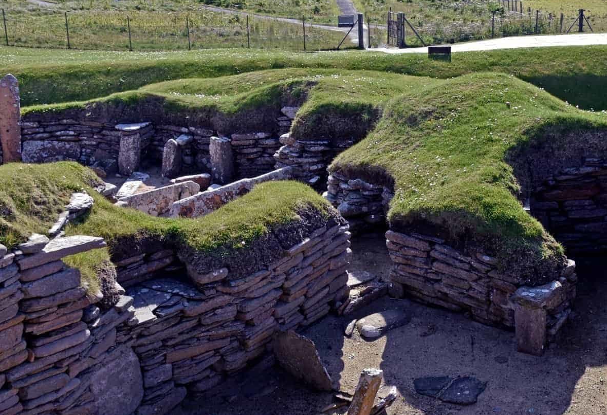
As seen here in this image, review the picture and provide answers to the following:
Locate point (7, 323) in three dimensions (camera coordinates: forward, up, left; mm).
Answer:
(8750, -1298, 3301)

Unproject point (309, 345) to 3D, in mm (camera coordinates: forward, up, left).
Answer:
(10706, -1926, -82)

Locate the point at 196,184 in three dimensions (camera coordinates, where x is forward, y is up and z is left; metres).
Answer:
(15.94, 0.46, 2.19)

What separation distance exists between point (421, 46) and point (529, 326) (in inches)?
797

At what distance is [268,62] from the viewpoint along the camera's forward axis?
2433 cm

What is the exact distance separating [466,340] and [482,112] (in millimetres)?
5186

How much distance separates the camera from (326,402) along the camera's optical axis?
10.5 metres

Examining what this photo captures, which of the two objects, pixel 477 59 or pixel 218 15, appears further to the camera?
pixel 218 15

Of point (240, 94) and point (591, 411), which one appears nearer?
point (591, 411)

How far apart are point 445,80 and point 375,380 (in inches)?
359

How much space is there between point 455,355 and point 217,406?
3.57 meters

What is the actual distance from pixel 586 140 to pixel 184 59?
14.8 metres

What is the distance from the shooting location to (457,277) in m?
12.1

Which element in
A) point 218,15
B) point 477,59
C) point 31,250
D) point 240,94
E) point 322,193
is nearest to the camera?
point 31,250

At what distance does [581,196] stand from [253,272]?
6551 millimetres

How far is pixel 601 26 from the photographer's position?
33.8m

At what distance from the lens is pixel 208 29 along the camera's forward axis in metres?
37.6

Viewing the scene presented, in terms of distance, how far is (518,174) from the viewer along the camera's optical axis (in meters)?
13.3

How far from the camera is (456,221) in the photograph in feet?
39.7

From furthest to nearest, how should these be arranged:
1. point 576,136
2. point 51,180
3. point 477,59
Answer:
point 477,59, point 576,136, point 51,180

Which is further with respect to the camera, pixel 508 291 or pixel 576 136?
pixel 576 136

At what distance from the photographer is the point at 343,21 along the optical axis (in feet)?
114

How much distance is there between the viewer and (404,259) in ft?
41.8
